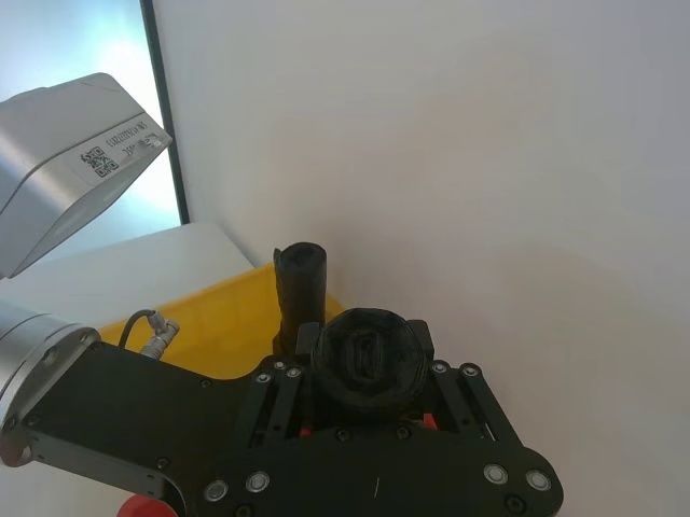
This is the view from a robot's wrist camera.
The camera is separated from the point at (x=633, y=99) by 18.7 cm.
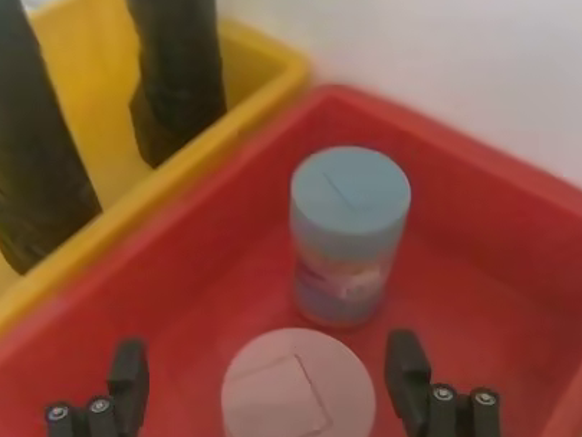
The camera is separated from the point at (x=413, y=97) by 29.1 cm.
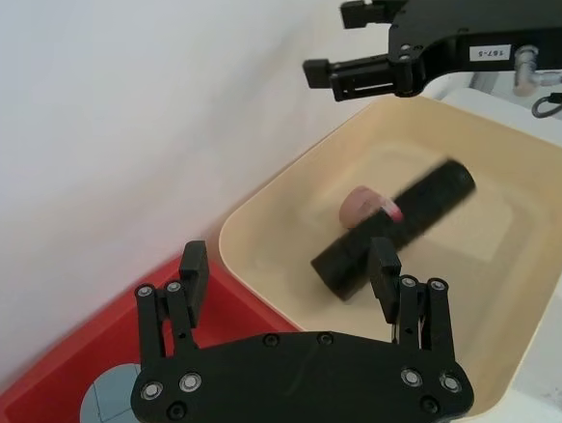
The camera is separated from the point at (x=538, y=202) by 45.4 cm.
